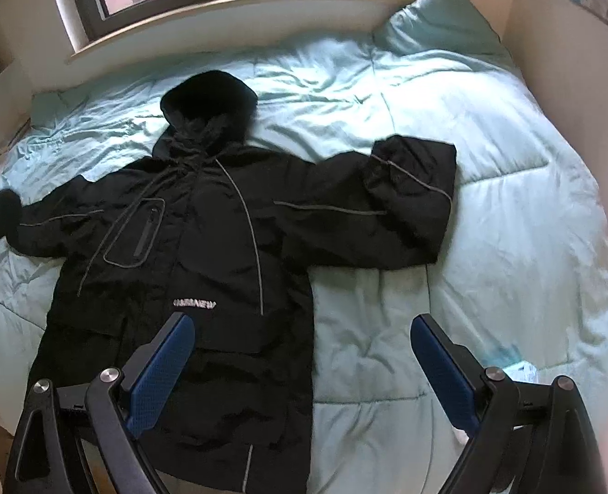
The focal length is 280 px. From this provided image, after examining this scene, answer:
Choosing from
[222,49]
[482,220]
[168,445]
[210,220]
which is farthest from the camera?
[222,49]

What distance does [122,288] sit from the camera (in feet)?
1.498

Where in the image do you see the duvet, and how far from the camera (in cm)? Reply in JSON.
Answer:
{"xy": [512, 207], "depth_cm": 37.4}

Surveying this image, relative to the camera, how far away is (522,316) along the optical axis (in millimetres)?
326

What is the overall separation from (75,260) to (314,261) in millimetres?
537

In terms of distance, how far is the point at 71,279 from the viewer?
46.4cm

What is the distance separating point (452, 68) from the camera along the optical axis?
525 mm

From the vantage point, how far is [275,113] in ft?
2.174

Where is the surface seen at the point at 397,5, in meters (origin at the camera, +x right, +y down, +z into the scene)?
(0.315, -0.802, 0.641)

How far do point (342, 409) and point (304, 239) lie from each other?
28.3 cm

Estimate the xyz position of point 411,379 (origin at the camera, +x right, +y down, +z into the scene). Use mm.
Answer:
(161, 200, 369)

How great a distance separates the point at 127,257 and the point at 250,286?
10.86 inches

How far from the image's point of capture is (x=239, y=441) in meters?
0.328

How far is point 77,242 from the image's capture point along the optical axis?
1.619 ft

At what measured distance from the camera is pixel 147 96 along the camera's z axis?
76.5cm

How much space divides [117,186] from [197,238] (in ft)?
1.001

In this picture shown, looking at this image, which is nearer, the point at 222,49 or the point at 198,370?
the point at 198,370

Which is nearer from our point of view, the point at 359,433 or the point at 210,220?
the point at 359,433
